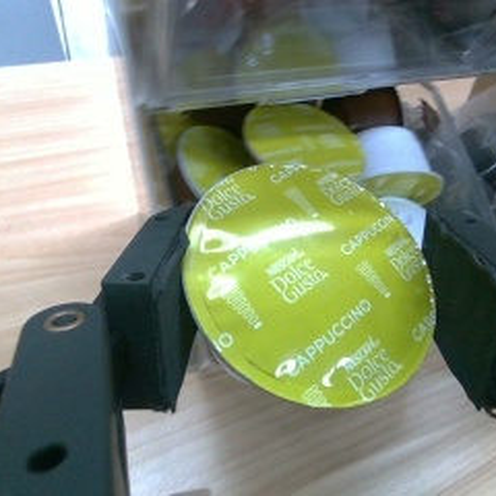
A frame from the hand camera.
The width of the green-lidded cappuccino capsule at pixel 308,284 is 1.7 in.
